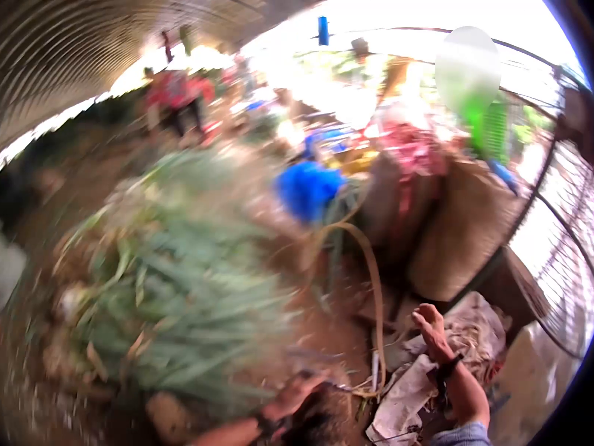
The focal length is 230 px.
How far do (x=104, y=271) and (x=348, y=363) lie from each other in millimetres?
1065

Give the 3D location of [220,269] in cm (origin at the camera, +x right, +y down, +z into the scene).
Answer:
(-25.8, 16.0, 73.4)

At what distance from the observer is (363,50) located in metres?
1.49

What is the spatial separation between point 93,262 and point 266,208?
2.840 ft

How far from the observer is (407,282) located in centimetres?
92.8

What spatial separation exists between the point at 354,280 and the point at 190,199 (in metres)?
1.01

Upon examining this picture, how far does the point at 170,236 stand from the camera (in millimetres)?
770

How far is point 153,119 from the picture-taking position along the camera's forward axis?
2.02 metres

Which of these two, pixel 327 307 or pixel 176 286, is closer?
pixel 176 286

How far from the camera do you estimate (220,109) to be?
3606 millimetres

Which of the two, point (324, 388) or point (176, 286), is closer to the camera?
point (324, 388)

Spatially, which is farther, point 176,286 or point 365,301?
point 365,301

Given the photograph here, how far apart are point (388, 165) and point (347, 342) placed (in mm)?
774

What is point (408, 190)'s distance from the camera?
0.87m

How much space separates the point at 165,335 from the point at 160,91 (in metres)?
2.16

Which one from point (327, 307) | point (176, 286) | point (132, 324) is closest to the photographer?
point (132, 324)

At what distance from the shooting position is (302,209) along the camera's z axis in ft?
3.44

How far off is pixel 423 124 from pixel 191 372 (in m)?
1.35

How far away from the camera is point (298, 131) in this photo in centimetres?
208.6

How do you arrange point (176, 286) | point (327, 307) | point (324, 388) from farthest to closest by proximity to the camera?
point (327, 307) > point (176, 286) > point (324, 388)

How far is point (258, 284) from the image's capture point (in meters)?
0.71

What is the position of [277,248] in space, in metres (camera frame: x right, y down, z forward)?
(-0.085, 0.114, 1.013)

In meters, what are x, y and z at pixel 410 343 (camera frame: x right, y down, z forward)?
(0.493, 0.501, 0.774)
